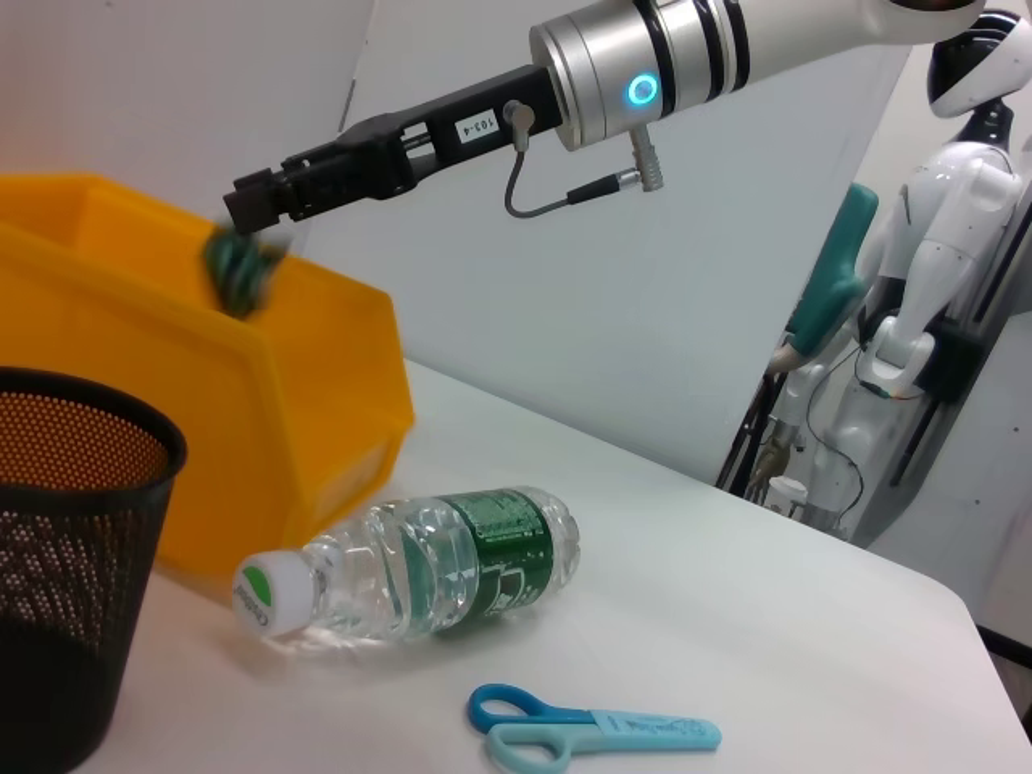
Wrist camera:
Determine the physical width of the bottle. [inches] 2.4 inches
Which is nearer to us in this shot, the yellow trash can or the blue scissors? The blue scissors
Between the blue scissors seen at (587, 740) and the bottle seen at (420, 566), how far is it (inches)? 3.9 inches
